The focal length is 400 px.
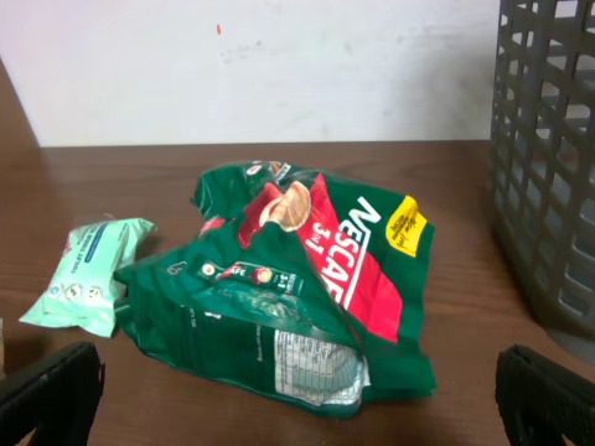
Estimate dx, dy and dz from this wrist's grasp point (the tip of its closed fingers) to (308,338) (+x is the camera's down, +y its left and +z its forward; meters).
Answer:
(0.032, -0.007, 0.133)

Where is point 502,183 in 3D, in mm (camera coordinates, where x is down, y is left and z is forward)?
(-34, -181, 353)

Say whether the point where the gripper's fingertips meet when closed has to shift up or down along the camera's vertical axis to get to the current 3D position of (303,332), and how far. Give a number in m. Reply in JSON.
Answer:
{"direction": "down", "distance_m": 0.028}

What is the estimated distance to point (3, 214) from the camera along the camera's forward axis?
1.668 ft

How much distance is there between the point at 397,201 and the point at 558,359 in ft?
0.554

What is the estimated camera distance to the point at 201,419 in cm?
26.1

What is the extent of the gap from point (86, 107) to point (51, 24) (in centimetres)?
12.1

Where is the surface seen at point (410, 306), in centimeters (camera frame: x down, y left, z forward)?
(6.2, -8.4, 29.8)

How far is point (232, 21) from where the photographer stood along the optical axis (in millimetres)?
541

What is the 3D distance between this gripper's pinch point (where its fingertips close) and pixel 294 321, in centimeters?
13.7

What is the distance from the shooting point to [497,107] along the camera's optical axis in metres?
0.347

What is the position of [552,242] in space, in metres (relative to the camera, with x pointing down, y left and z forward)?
(0.012, -0.164, 0.256)

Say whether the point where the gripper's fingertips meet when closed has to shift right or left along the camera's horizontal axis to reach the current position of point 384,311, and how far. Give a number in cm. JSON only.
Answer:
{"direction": "right", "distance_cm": 6.3}

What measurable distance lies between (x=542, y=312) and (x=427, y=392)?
12.4 cm

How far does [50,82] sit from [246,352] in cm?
59.4

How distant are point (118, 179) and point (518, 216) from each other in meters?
0.499

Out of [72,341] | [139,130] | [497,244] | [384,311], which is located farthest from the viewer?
[139,130]

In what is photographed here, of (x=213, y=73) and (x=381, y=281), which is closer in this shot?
(x=381, y=281)

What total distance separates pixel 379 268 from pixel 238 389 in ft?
0.458

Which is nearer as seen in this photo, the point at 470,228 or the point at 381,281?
the point at 381,281

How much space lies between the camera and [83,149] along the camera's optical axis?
669 mm

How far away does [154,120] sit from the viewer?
635mm

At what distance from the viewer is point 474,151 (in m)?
0.556

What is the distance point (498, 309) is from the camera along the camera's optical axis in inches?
12.56

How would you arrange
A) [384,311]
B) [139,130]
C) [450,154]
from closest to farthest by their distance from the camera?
[384,311]
[450,154]
[139,130]

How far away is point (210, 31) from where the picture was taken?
21.70 inches

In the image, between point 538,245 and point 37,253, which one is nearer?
point 538,245
